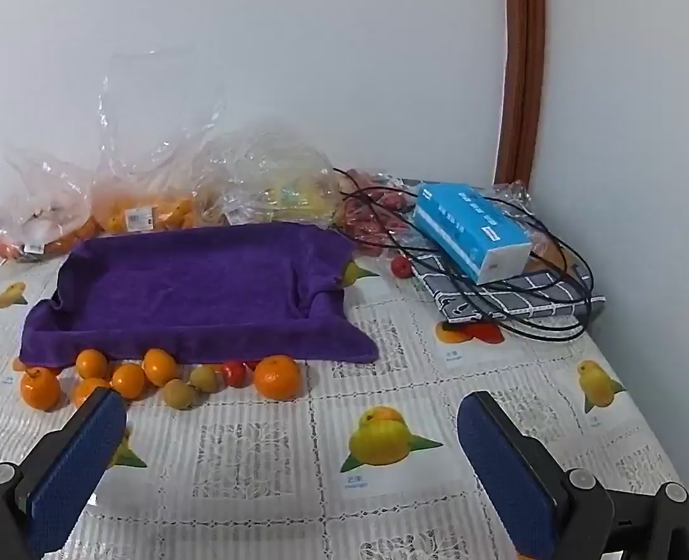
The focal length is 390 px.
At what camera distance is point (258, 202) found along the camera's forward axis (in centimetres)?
51.5

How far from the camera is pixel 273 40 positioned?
53.8 centimetres

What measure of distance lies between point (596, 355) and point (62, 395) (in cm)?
59.0

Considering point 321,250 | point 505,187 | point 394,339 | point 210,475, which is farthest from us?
point 505,187

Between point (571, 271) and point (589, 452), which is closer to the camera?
point (589, 452)

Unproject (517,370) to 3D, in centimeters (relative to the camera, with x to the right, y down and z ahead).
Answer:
(18.2, 9.2, 37.4)

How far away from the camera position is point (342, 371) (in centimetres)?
37.3

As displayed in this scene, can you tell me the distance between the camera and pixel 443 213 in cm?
49.8

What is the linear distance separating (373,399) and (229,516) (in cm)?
16.4

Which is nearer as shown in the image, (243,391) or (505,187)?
(243,391)

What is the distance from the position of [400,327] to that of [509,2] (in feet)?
1.963

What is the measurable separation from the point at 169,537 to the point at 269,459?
104mm

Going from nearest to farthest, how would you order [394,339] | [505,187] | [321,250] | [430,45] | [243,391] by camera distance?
[243,391], [394,339], [321,250], [430,45], [505,187]

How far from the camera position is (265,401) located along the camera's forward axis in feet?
1.111

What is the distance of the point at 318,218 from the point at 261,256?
3.60 inches

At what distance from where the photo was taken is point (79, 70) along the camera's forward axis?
0.488 metres

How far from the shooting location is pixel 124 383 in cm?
31.2

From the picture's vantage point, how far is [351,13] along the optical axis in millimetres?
530

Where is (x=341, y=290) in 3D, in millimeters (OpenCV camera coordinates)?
(-3, 11, 428)

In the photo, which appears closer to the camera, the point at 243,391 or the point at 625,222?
the point at 243,391

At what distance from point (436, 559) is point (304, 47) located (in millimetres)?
671

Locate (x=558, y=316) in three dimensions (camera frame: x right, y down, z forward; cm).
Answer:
(27.4, 4.5, 44.5)

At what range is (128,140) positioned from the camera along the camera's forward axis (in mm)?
395
